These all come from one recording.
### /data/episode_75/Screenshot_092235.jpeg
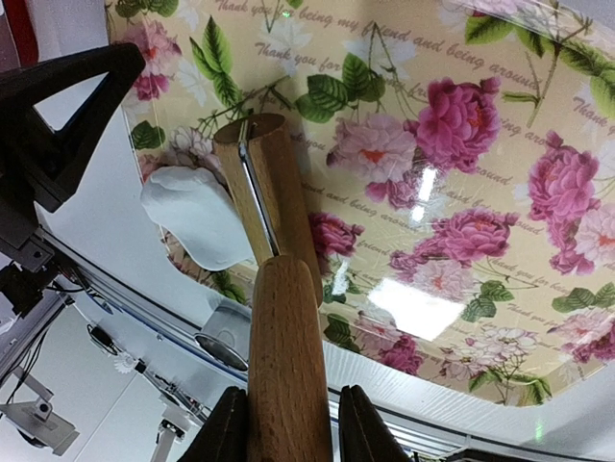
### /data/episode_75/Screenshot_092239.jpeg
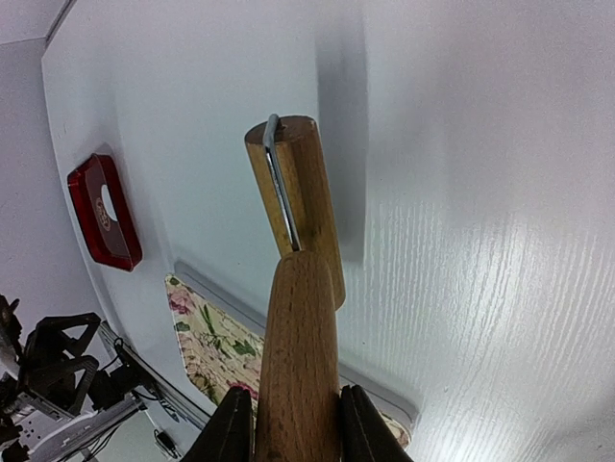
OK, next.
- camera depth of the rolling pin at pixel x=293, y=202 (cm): 13.5
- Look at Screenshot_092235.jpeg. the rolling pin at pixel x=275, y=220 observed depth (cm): 13.0
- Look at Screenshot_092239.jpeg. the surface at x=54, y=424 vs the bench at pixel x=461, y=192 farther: surface at x=54, y=424
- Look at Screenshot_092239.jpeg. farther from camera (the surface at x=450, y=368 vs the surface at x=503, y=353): surface at x=450, y=368
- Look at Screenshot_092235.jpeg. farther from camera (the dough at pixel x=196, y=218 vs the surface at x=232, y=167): dough at pixel x=196, y=218
